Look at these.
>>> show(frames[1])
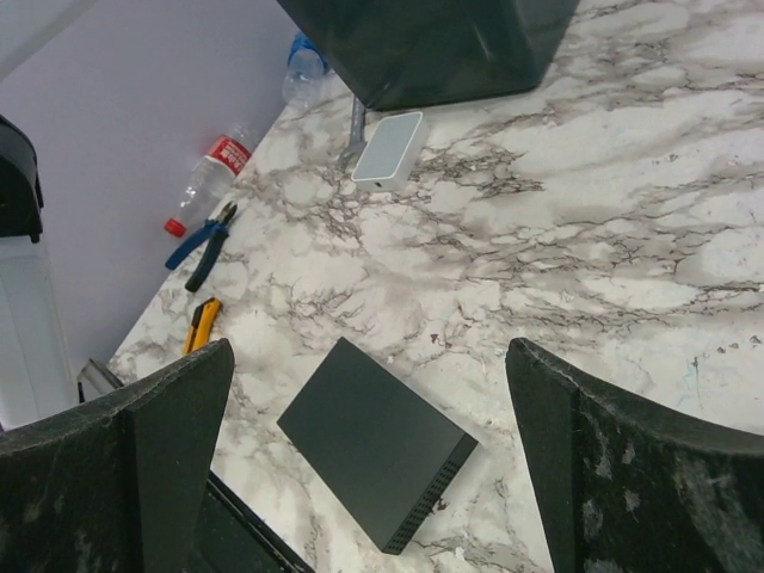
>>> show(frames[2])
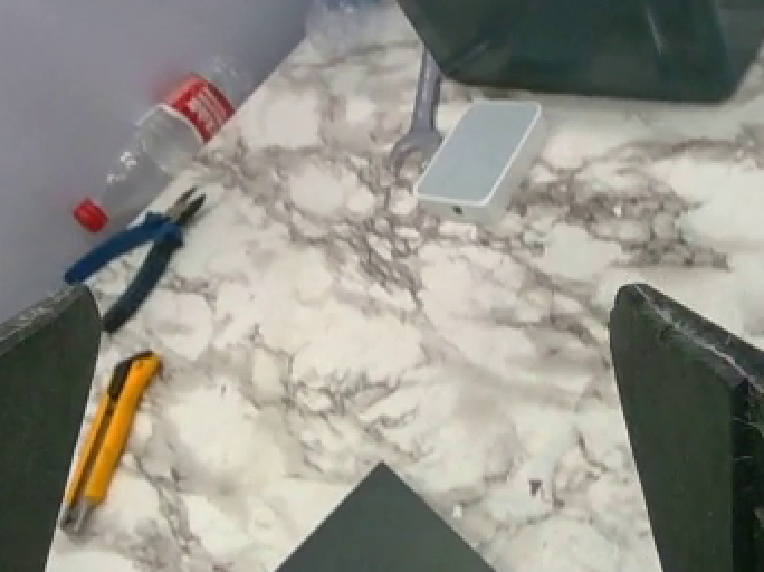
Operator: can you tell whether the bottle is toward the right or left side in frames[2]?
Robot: left
